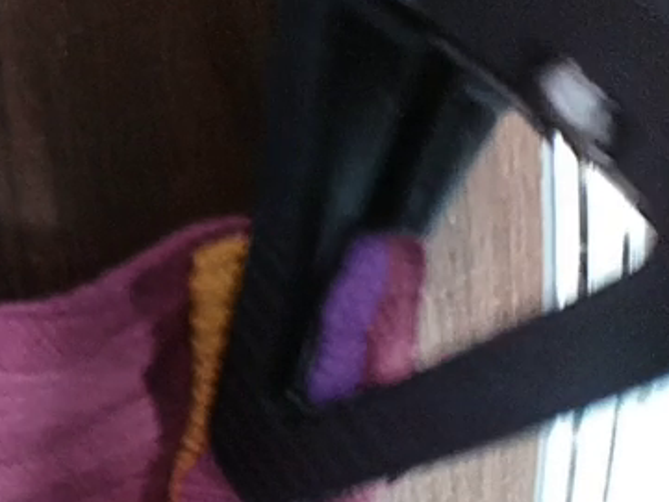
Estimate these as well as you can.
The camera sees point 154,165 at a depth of 7.9 cm.
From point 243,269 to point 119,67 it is 3.1 cm.
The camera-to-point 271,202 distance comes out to 6.9 cm.
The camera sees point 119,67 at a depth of 7.4 cm.
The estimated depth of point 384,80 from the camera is 6.7 cm.
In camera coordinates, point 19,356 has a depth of 6.7 cm.
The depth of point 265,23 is 8.8 cm.
